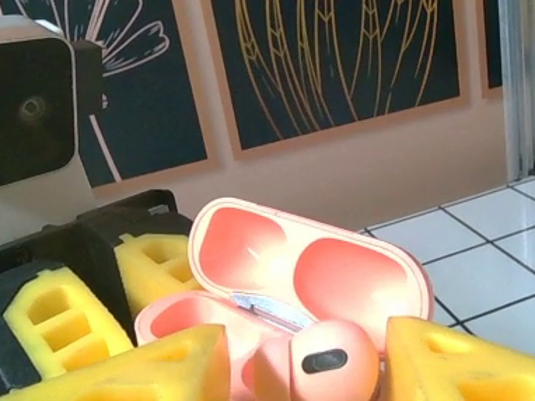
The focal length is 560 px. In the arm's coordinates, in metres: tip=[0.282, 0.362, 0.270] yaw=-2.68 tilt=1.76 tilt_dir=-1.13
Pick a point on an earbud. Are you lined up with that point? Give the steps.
Earbud: pixel (318, 372)
Spot straight below the gripper: (304, 350)
Gap right in the picture ≈ 0.003 m
Gap up in the picture ≈ -0.006 m
Picture right, in the arm's axes = (cos(yaw), sin(yaw)) = (cos(-2.68), sin(-2.68)) = (-0.895, -0.445)
Picture up, in the arm's axes = (-sin(yaw), cos(yaw)) = (0.445, -0.895)
Move = gap right · picture right + gap up · picture up = 0.003 · (-0.895, -0.445) + (-0.006) · (0.445, -0.895) = (-0.005, 0.004) m
Goal = tip + move = (0.282, 0.362) + (-0.005, 0.004) = (0.277, 0.366) m
Distance to move = √((-0.005)² + 0.004²) = 0.006 m
Lined up (within 0.02 m)? 0.006 < 0.02, so yes
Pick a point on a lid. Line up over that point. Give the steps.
Lid: pixel (251, 248)
Spot straight below the gripper: (304, 350)
Gap right in the picture ≈ -0.011 m
Gap up in the picture ≈ 0.034 m
Picture right, in the arm's axes = (cos(yaw), sin(yaw)) = (cos(-2.68), sin(-2.68)) = (-0.895, -0.445)
Picture up, in the arm's axes = (-sin(yaw), cos(yaw)) = (0.445, -0.895)
Move = gap right · picture right + gap up · picture up = -0.011 · (-0.895, -0.445) + 0.034 · (0.445, -0.895) = (0.025, -0.026) m
Goal = tip + move = (0.282, 0.362) + (0.025, -0.026) = (0.307, 0.336) m
Distance to move = √(0.025² + (-0.026)²) = 0.036 m
Lined up already (within 0.02 m)? 0.036 ≥ 0.02, so no
